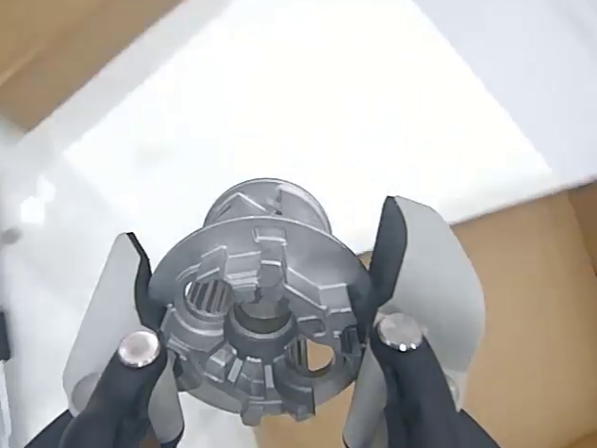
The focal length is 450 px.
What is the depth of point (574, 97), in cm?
106.8
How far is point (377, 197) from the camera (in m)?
0.341
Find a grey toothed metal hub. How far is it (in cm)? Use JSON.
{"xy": [263, 284], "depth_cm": 10.4}
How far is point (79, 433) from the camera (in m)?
0.070
